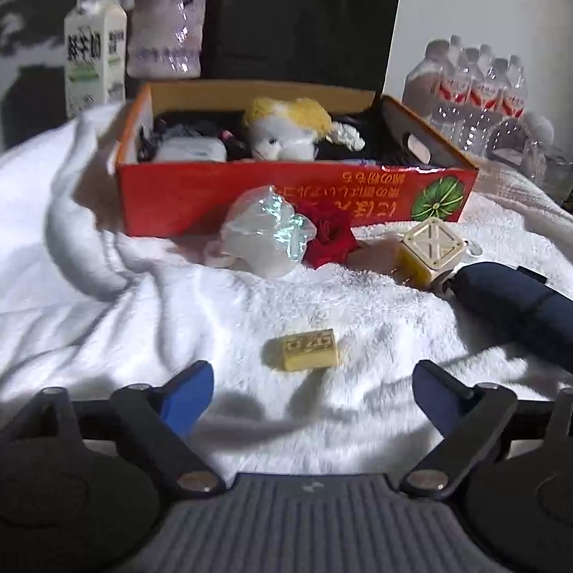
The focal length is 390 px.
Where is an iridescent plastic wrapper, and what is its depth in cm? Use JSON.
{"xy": [264, 231], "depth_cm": 26.6}
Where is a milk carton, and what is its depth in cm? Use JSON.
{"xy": [97, 25], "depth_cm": 39.5}
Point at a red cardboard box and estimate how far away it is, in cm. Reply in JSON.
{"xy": [167, 198], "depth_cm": 28.4}
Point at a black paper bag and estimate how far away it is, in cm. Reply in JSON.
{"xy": [305, 12], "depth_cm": 47.5}
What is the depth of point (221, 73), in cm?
50.9
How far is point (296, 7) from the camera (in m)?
0.471
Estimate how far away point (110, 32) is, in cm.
41.8
